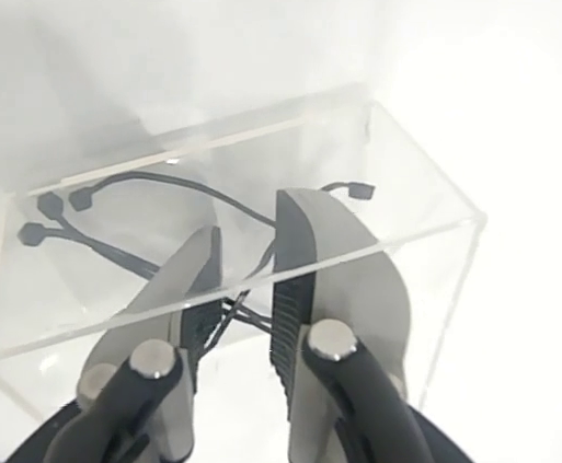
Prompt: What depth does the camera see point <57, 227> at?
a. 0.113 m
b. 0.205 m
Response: a

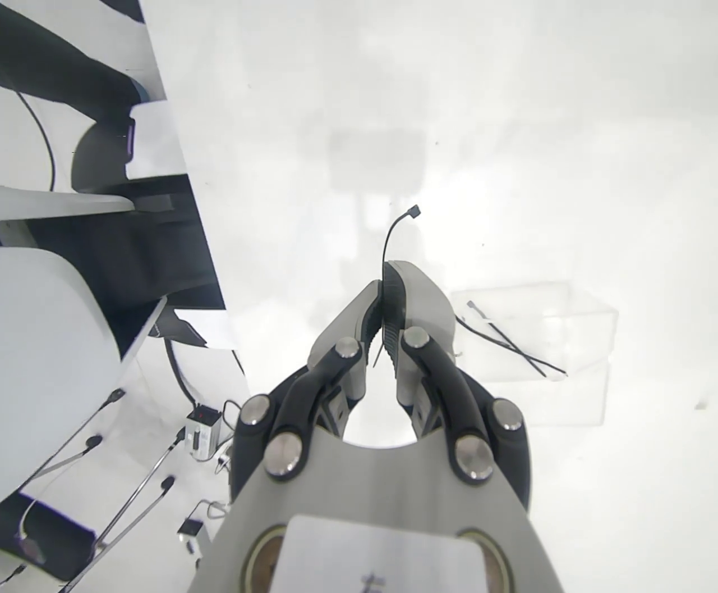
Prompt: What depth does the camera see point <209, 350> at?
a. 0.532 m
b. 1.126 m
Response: b

